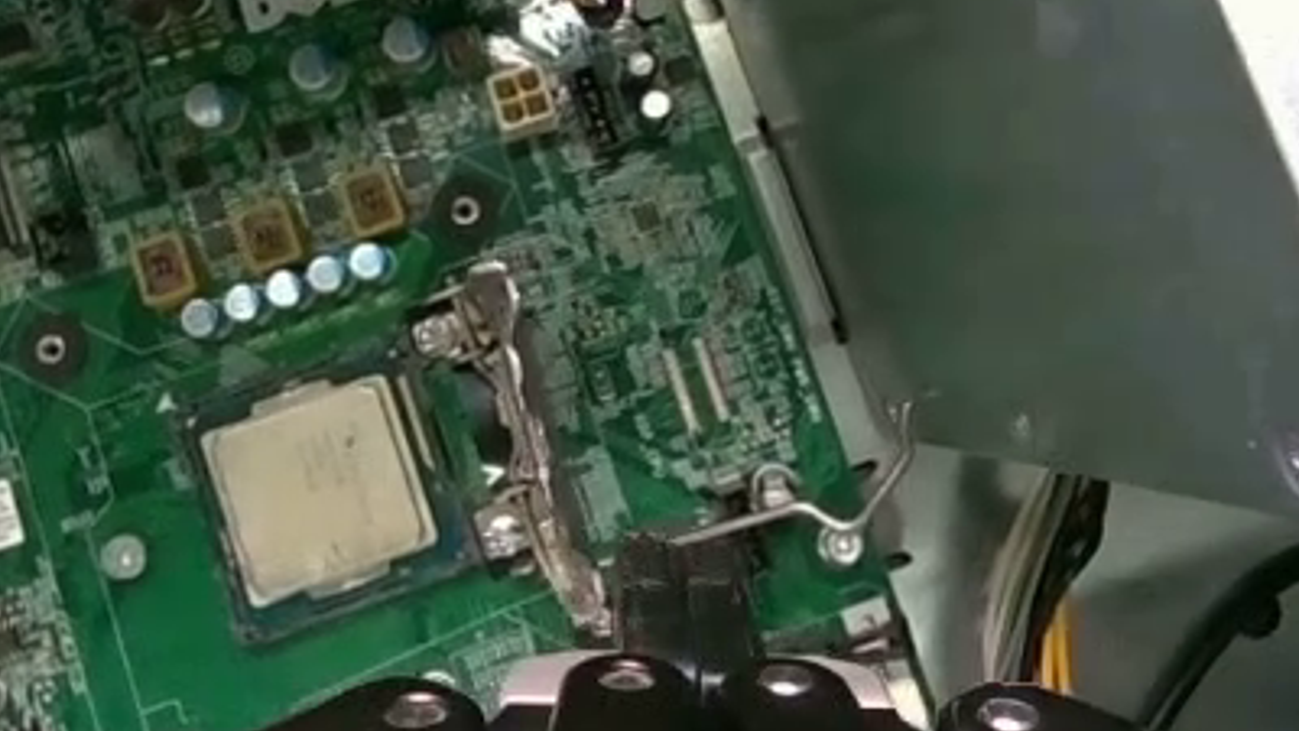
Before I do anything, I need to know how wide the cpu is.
0.032m.

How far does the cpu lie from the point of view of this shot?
0.215m.

